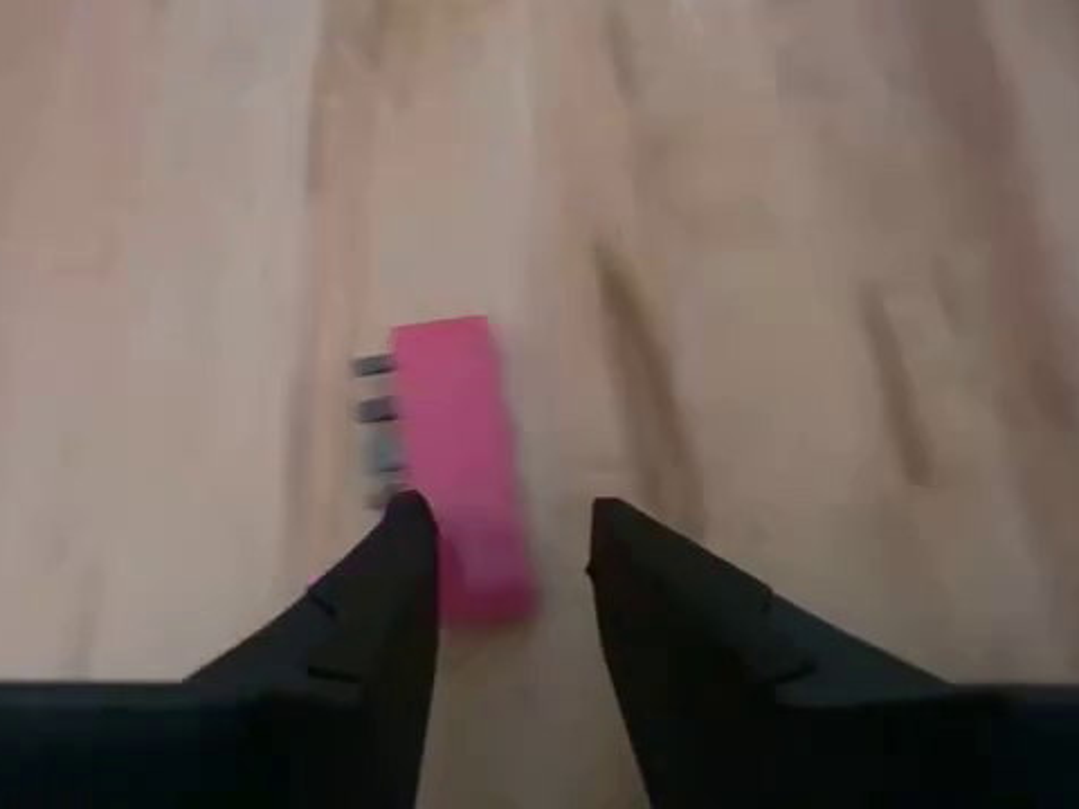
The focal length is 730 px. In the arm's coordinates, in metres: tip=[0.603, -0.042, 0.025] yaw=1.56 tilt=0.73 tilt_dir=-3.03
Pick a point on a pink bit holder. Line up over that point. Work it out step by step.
Pink bit holder: at (475, 459)
Where the gripper would land: (526, 547)
Error right in the image ≈ -0.008 m
Error up in the image ≈ 0.015 m
Image right, in the arm's axes = (cos(yaw), sin(yaw)) = (cos(1.56), sin(1.56)) = (0.011, 1.000)
Image up, in the arm's axes = (-sin(yaw), cos(yaw)) = (-1.000, 0.011)
Move = error right × image right + error up × image up = -0.008 × (0.011, 1.000) + 0.015 × (-1.000, 0.011) = (-0.015, -0.008) m
New position = tip + move = (0.603, -0.042) + (-0.015, -0.008) = (0.588, -0.050) m
Distance to move = √((-0.015)² + (-0.008)²) = 0.017 m
Lined up before the move (within 0.02 m)? 0.017 < 0.02, so yes
